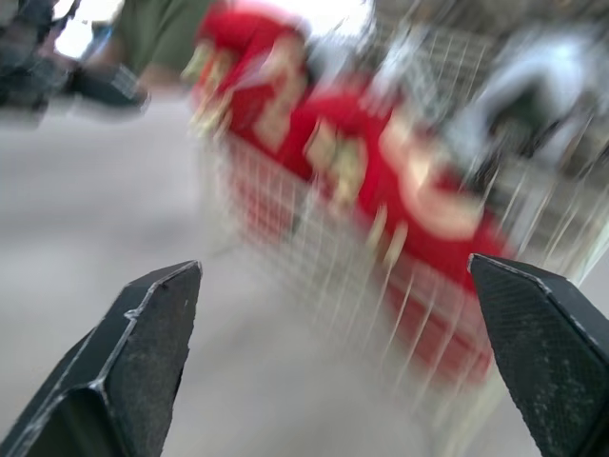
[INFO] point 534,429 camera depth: 74 millimetres
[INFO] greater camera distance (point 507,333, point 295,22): Point 295,22
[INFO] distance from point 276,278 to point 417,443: 159 millimetres
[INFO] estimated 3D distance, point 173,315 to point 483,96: 178 millimetres
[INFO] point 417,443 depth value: 208 millimetres
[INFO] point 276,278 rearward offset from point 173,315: 233 millimetres
